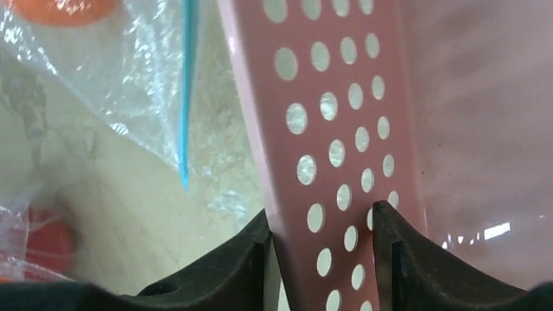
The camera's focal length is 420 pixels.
**Question:** How far the fingers are from the pink perforated plastic basket at (324, 85) in m? Answer in a sentence.
**Answer:** The gap between the jaw tips and the pink perforated plastic basket at (324, 85) is about 0.047 m.

